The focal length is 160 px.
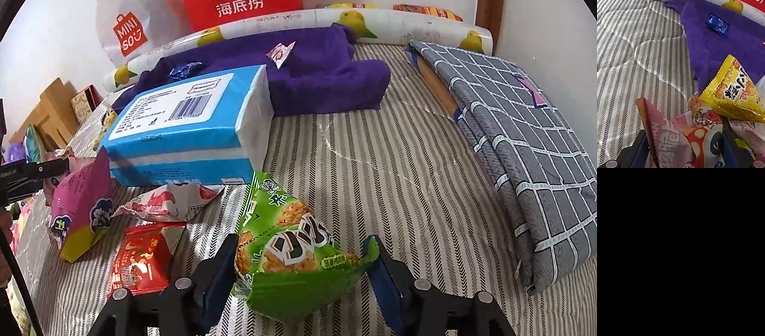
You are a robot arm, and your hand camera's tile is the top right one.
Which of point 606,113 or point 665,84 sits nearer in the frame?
point 606,113

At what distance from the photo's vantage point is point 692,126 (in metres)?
0.11

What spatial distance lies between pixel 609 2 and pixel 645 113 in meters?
0.28

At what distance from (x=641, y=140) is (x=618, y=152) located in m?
0.06

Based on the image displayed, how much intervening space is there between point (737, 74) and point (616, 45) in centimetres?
16.6

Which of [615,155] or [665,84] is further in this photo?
[665,84]

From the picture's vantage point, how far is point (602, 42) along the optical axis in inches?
8.08

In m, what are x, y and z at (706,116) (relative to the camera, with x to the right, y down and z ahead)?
(0.020, 0.025, 0.119)

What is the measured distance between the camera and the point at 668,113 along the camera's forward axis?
175 millimetres

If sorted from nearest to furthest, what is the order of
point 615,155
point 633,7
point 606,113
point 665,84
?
point 615,155 → point 606,113 → point 665,84 → point 633,7

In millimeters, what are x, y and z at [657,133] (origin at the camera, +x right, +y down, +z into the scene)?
(-15, 30, 93)

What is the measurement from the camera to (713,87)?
182 mm

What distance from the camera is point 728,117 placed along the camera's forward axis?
176 millimetres

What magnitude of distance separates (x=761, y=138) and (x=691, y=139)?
0.281 feet

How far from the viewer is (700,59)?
0.18 meters

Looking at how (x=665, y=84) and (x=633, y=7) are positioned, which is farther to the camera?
(x=633, y=7)

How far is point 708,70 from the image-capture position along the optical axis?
18.3cm

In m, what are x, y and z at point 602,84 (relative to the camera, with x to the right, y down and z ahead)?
(-0.091, 0.000, 0.168)

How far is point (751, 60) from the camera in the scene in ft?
0.96

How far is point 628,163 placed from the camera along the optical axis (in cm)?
7.3

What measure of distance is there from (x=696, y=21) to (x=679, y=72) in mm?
92

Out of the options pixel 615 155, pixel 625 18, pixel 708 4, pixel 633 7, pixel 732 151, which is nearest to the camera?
pixel 732 151

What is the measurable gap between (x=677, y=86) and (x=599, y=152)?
120mm
